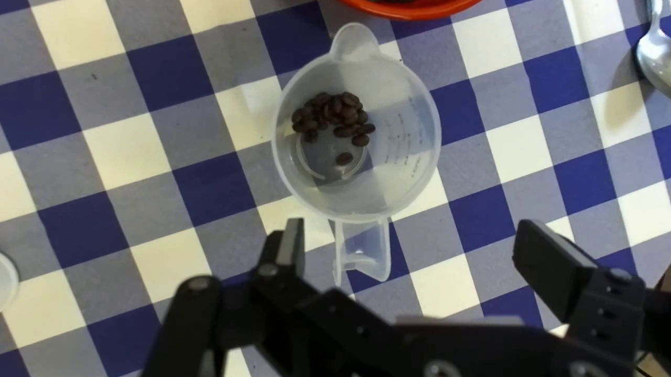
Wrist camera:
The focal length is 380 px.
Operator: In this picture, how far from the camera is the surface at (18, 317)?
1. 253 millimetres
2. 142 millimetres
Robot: 1.
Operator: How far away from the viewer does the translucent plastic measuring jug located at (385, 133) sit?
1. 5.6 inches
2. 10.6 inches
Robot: 2.
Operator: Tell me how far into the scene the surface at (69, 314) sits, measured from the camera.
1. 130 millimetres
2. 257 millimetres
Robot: 2.
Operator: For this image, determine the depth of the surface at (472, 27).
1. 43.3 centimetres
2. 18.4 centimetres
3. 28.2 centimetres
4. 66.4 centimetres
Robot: 3.
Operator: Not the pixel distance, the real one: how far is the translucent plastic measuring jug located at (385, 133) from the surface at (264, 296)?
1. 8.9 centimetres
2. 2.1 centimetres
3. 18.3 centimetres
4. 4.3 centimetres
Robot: 3.
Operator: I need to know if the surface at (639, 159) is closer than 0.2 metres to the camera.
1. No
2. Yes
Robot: 1.
